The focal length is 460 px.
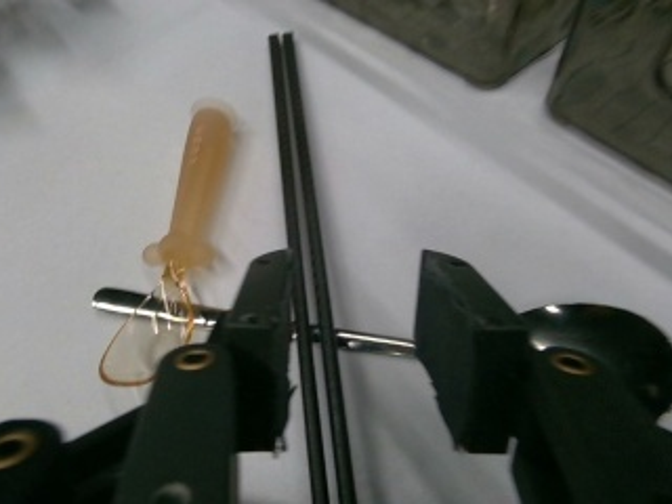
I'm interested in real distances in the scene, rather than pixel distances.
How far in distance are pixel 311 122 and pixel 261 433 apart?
6.35 inches

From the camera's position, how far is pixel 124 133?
0.731 ft

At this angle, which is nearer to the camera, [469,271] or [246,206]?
[469,271]

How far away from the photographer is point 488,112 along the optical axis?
19.6cm

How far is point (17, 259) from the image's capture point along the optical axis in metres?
0.188

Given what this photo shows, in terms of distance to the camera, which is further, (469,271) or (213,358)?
(469,271)

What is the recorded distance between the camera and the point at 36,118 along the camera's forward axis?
24.2 centimetres

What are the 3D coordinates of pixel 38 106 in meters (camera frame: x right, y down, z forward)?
(-0.169, -0.083, 0.249)

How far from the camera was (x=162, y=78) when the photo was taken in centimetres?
24.3

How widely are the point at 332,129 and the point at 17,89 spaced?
0.202 meters

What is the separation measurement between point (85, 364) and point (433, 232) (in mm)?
133

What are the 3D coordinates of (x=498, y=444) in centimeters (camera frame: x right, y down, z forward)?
(2.6, 3.1, 7.4)

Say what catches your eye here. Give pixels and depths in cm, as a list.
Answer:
- chopsticks [292, 148]: 19.8 cm
- metal spoon [127, 305]: 16.4 cm

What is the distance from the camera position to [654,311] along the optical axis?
0.145m

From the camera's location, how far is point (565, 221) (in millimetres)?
165

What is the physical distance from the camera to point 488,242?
0.162 metres

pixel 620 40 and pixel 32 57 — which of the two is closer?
pixel 620 40
